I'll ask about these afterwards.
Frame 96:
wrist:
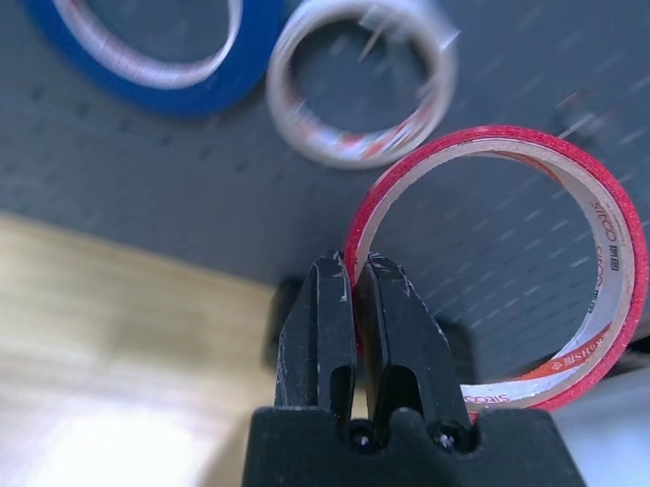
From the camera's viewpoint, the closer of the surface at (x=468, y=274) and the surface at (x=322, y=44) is the surface at (x=322, y=44).
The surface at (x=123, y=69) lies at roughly 207 mm from the camera.
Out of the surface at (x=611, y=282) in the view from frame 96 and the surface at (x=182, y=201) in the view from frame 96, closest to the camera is the surface at (x=611, y=282) in the view from frame 96.
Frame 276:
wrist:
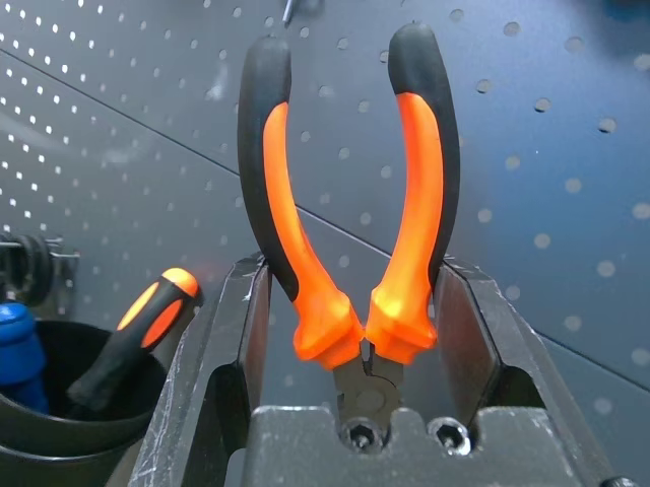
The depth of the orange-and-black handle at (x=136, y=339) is 219 mm.
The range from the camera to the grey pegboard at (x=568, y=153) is 161 mm.
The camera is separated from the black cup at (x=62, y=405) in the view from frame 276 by 211 mm.
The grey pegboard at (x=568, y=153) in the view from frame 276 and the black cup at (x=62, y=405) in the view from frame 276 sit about 269 mm from each other.
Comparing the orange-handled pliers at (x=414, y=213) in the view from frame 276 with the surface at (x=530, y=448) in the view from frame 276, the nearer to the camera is the surface at (x=530, y=448) in the view from frame 276.
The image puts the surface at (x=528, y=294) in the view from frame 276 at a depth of 167 mm.
